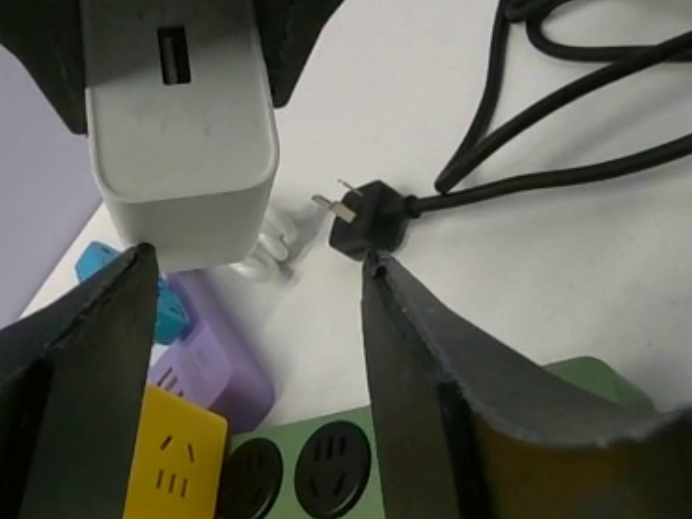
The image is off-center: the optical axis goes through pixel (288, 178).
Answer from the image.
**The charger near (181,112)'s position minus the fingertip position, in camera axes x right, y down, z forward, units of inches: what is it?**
(-0.5, -1.1, -1.1)

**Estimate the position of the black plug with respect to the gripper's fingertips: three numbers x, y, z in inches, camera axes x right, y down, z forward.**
(1.8, 0.0, 7.9)

